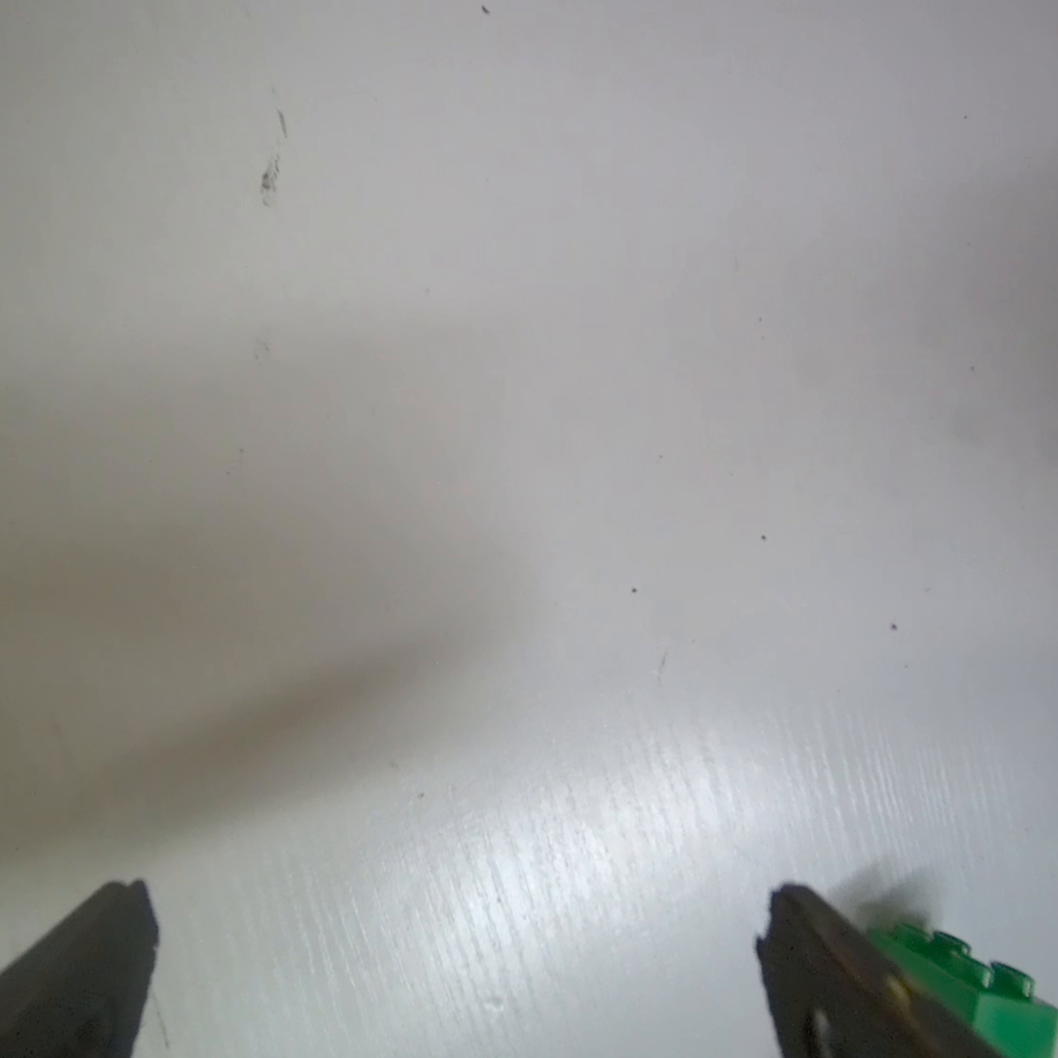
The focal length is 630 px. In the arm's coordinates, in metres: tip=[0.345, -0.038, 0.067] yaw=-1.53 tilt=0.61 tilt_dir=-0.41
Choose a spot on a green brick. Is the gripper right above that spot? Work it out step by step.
Green brick: at (975, 995)
Where the gripper would land: (389, 808)
Error right in the picture ≈ 0.147 m
Error up in the picture ≈ -0.049 m
Picture right, in the arm's axes = (cos(yaw), sin(yaw)) = (cos(-1.53), sin(-1.53)) = (0.041, -0.999)
Picture up, in the arm's axes = (-sin(yaw), cos(yaw)) = (0.999, 0.041)
Move = error right * picture right + error up * picture up = 0.147 * (0.041, -0.999) + (-0.049) * (0.999, 0.041) = (-0.043, -0.149) m
Goal = tip + move = (0.345, -0.038) + (-0.043, -0.149) = (0.302, -0.187) m
Distance to move = sqrt((-0.043)^2 + (-0.149)^2) = 0.155 m
Lined up (within 0.02 m)? 0.155 >= 0.02, so no
